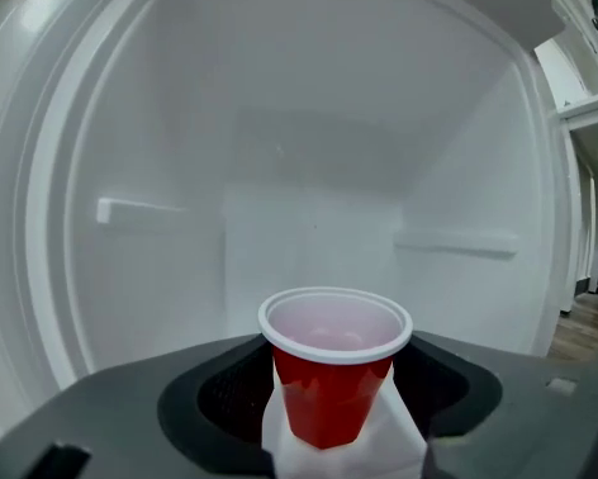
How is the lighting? The lighting is soft and rather dim, with a cool grey cast over the white surfaces.
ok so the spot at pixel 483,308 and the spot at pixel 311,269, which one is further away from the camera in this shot the spot at pixel 311,269
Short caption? Red cup held by a gripper
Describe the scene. A small red plastic cup with a white rim and interior sits between the dark jaws of a gripper. Behind it are smooth white molded walls with small ledges on the left and right. A bit of wood-look floor is visible at the right edge.
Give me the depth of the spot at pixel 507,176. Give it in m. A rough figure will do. roughly 0.07 m
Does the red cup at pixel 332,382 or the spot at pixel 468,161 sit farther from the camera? the spot at pixel 468,161
